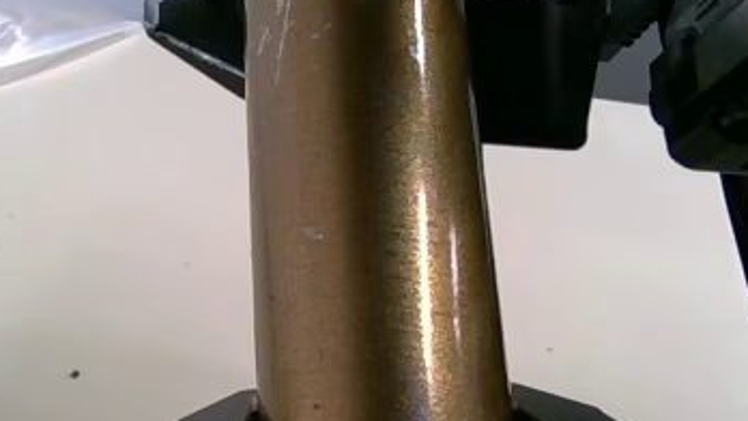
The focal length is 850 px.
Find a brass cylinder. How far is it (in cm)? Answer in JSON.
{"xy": [385, 404], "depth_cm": 7.8}
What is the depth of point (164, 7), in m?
0.112
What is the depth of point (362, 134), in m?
0.086
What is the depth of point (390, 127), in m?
0.087
